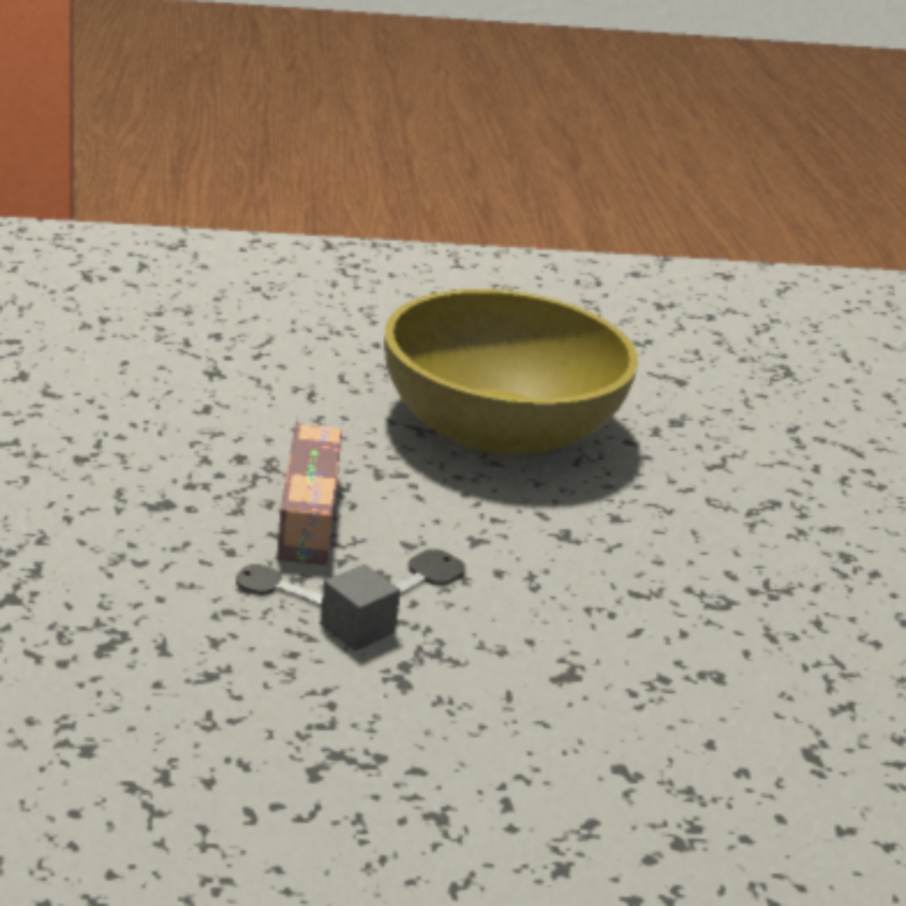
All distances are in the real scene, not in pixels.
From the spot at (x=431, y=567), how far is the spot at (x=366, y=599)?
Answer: 76 mm
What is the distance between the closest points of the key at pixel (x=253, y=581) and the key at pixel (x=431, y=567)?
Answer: 33 mm
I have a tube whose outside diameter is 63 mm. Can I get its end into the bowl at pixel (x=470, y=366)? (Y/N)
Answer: Y
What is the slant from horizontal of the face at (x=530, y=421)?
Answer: 79 deg
